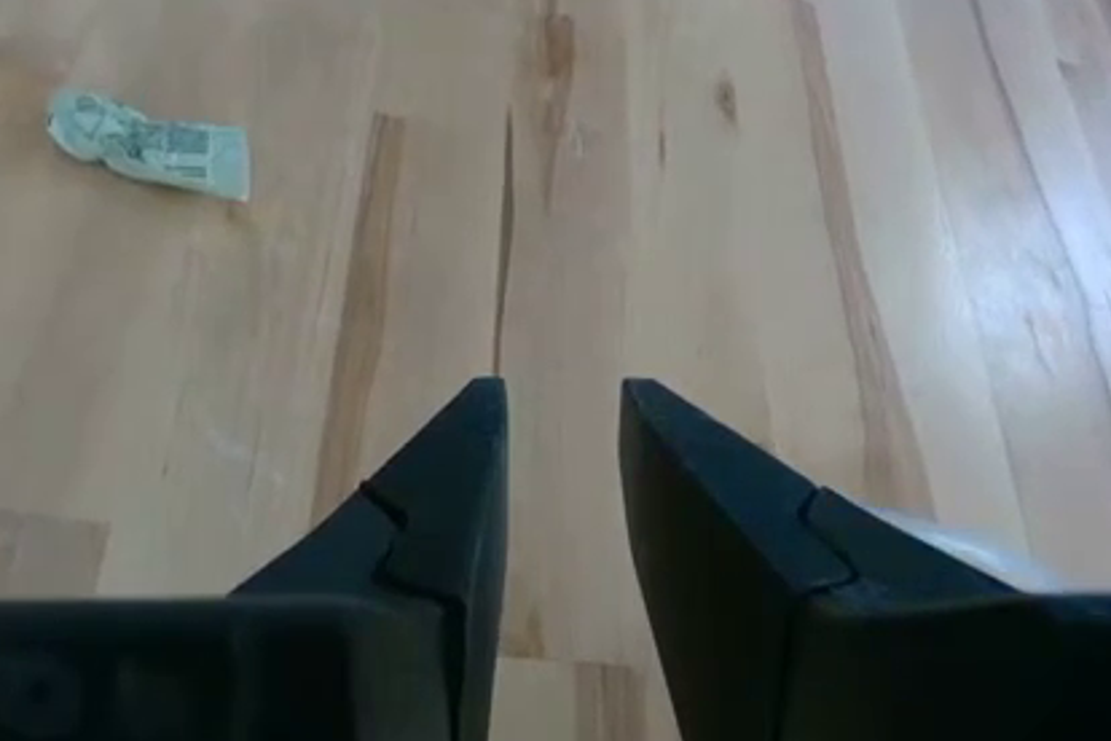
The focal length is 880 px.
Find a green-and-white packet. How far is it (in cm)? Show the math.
Location: (167, 151)
Edges: (49, 121), (247, 168)
Apparent size = √((247 - 49)² + (168 - 121)²) = 204 px
True size ≈ 5.2 cm
Distance = focal length · true size / apparent size = 880 · 5.2 / 204 = 22.4 cm
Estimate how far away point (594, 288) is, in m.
0.266
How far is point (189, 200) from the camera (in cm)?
24.1
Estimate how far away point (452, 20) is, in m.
0.302
